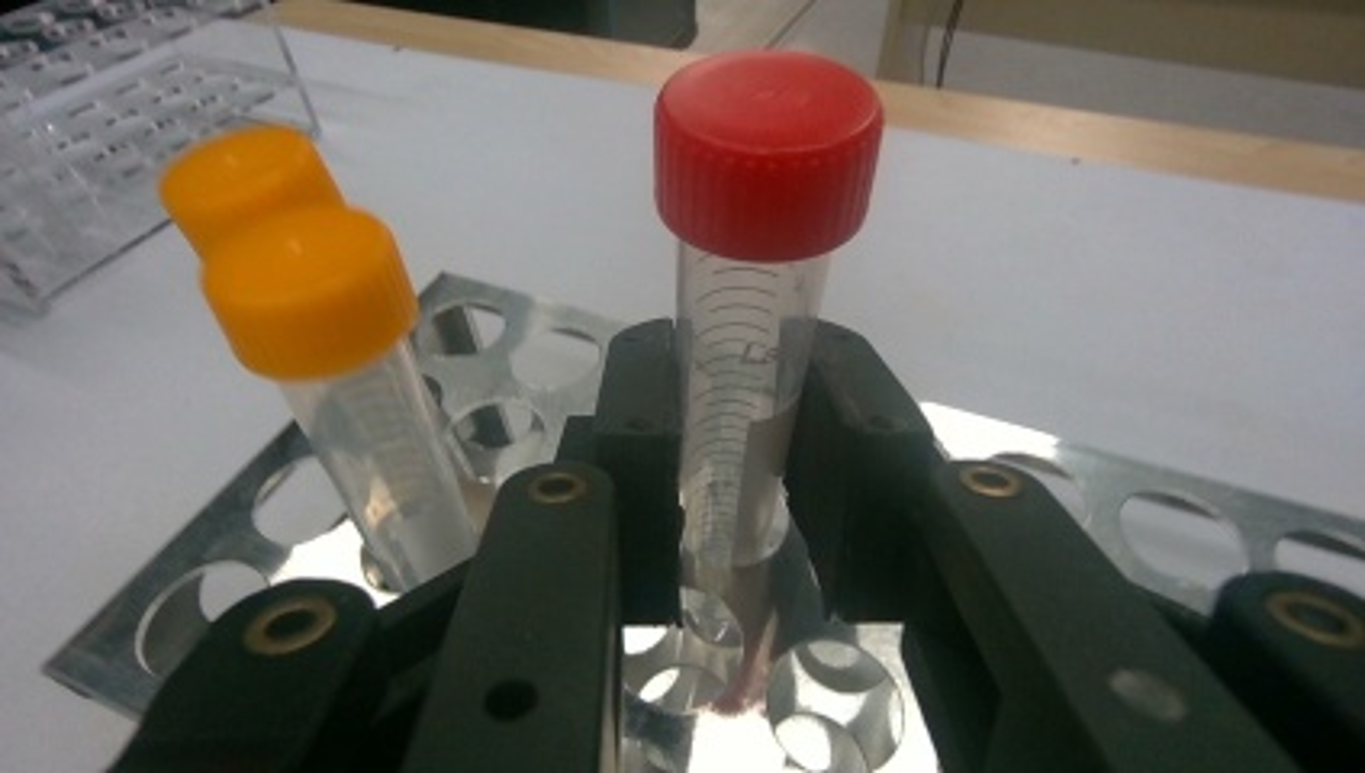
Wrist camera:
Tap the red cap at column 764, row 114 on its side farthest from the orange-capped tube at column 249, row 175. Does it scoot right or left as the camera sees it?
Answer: Left.
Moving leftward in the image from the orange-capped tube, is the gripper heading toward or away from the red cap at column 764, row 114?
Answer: Away from.
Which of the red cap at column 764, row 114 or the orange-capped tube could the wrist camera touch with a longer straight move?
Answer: The orange-capped tube.
